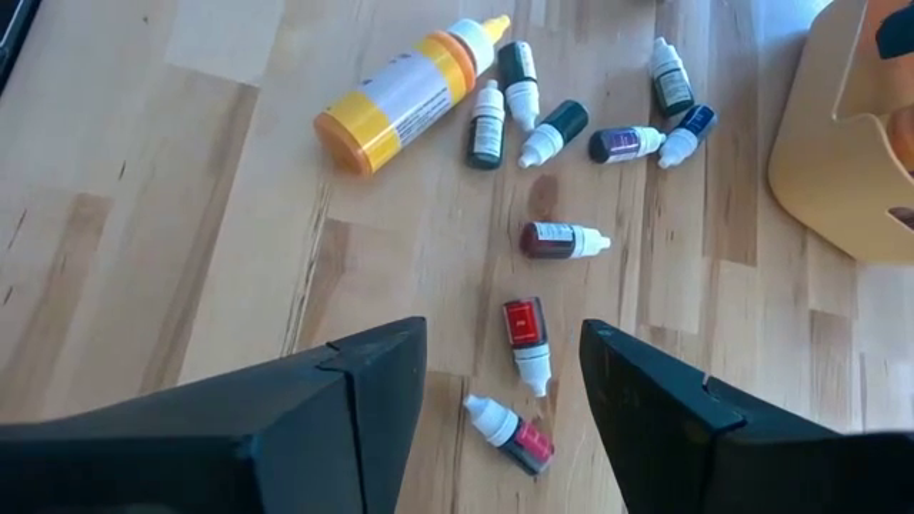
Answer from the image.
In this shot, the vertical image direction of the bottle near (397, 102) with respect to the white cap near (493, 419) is up.
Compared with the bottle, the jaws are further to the right in the image.
